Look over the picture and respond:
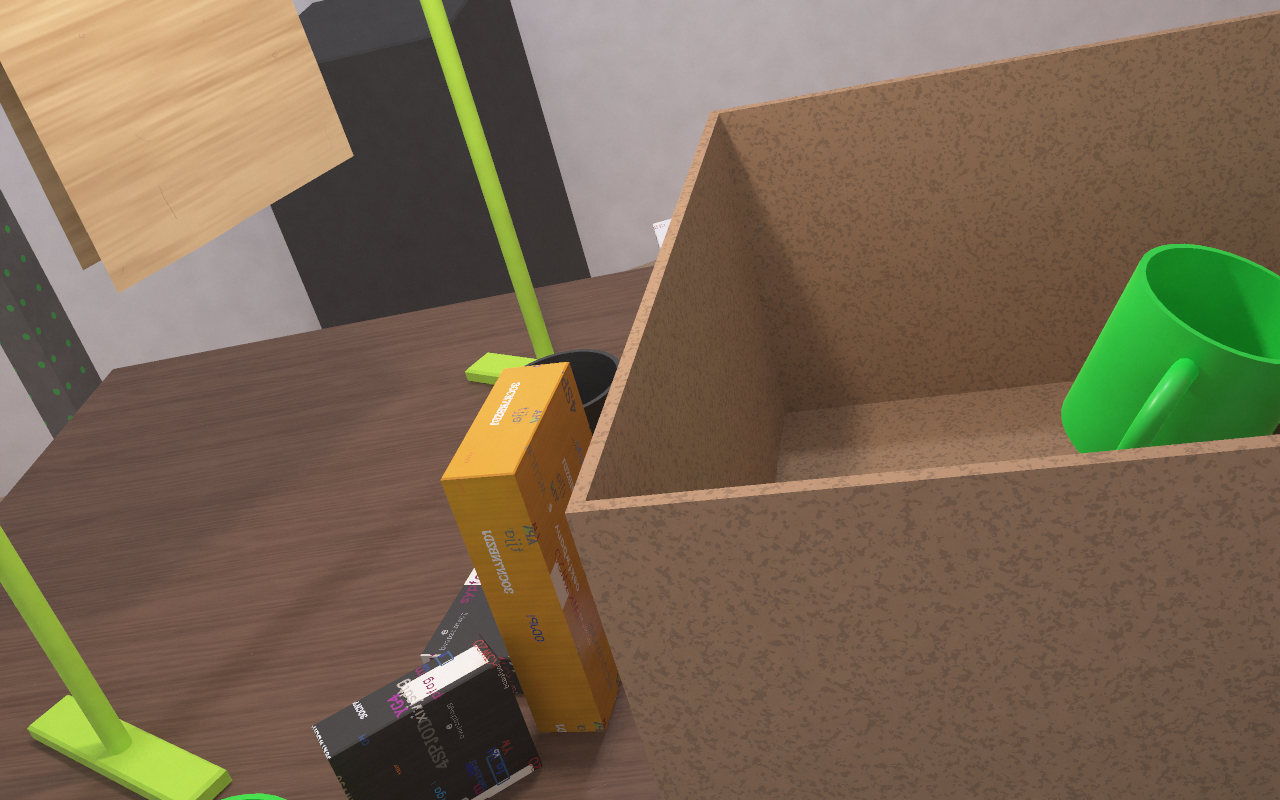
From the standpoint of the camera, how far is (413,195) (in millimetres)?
2257

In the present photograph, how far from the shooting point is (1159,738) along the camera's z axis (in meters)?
0.46

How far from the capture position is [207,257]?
3018 mm

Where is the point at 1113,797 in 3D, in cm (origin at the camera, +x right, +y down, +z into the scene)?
(17.6, 14.8, 47.7)

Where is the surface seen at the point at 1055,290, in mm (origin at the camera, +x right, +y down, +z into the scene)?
(258, -68, 796)

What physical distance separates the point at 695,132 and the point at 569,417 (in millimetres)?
2686

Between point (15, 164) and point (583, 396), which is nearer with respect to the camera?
point (583, 396)

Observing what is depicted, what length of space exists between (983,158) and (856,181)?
7.5 cm

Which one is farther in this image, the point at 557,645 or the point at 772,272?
the point at 772,272

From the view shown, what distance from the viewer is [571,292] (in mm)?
1140

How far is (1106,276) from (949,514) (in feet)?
1.39

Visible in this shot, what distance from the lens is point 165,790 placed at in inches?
27.23

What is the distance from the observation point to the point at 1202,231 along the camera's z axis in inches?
29.91

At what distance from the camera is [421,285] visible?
2.35 m

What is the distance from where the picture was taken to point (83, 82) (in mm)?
658

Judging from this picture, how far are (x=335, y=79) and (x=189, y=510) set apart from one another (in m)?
1.35

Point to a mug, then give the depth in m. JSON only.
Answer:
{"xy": [1182, 356], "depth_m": 0.510}

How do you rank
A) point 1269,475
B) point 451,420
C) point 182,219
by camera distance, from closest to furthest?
1. point 1269,475
2. point 182,219
3. point 451,420
